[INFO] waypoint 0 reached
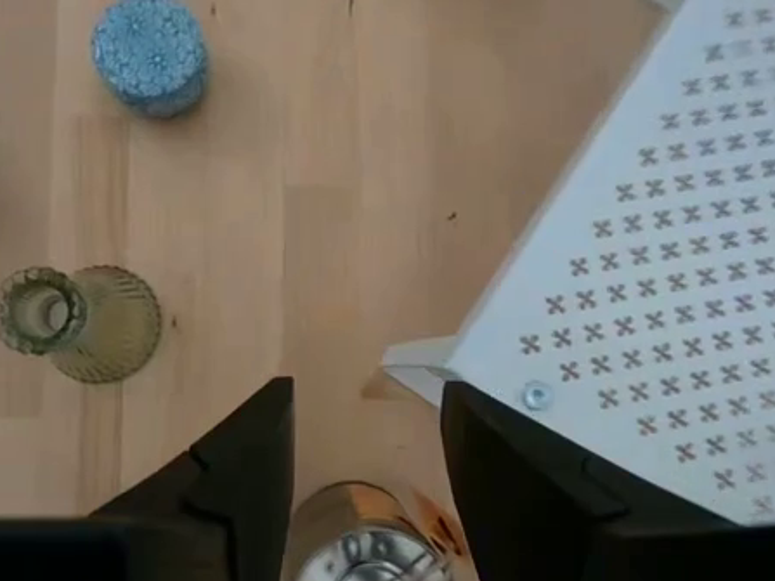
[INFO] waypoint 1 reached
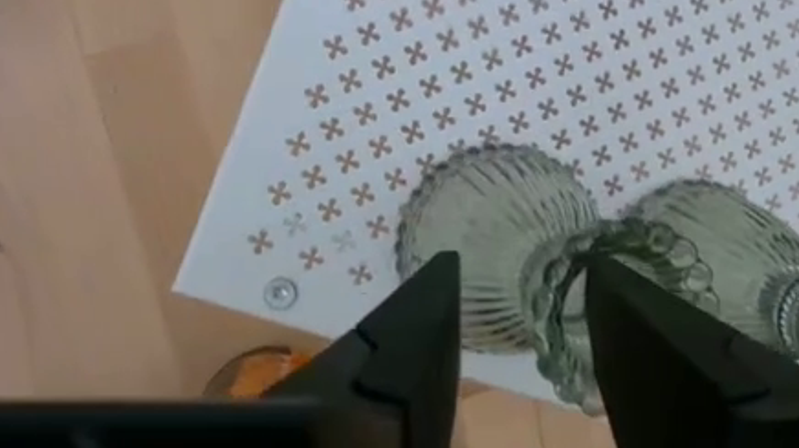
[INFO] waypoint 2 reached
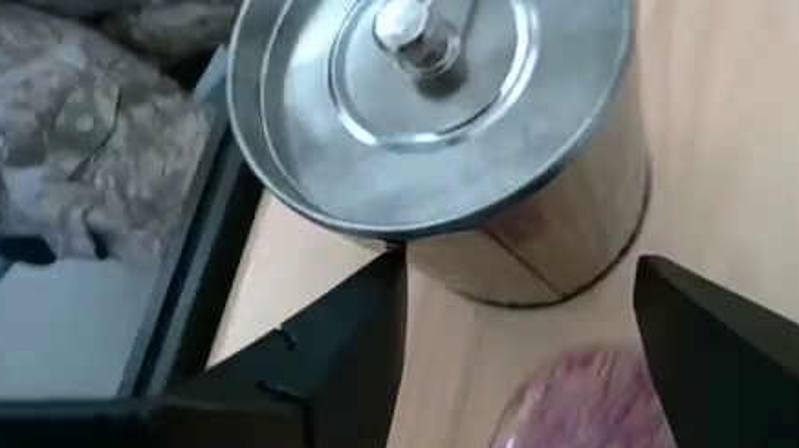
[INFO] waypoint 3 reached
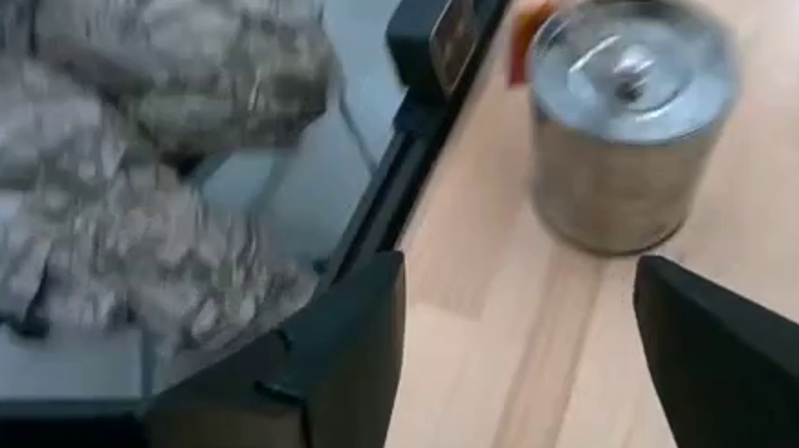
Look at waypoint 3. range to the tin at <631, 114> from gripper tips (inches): 4.5
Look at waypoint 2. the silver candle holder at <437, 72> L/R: left
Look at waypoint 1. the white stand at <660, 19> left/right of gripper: right
